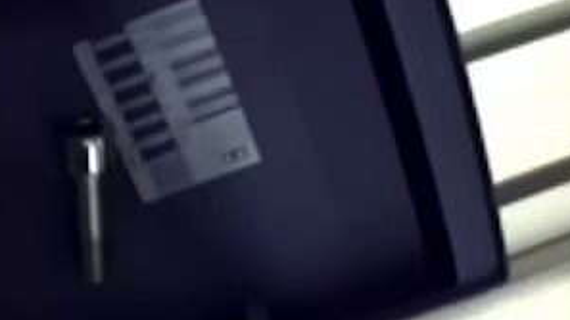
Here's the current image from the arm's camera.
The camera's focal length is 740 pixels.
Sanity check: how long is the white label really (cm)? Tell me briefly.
It's 4.9 cm long.
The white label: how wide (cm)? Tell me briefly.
I'd estimate 3.5 cm.
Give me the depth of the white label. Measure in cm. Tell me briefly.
That's 19.1 cm.
